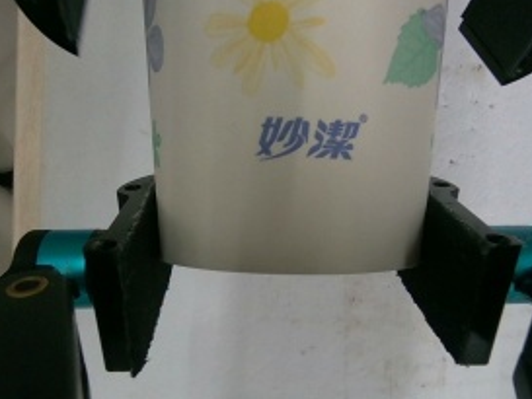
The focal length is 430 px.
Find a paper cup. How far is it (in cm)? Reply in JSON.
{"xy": [293, 76], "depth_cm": 5.8}
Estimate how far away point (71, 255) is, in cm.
7.0
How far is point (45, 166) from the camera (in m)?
0.19
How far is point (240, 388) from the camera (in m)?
0.20
